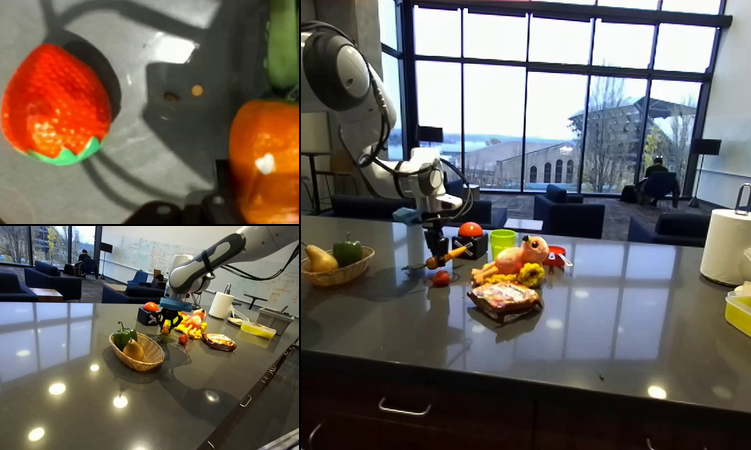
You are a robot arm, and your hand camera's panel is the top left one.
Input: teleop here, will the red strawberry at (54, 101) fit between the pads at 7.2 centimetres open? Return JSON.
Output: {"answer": true}
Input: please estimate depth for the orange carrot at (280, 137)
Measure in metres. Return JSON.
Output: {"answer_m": 0.135}
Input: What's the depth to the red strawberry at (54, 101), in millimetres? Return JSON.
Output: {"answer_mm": 143}
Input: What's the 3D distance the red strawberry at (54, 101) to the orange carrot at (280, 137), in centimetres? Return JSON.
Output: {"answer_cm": 8.8}
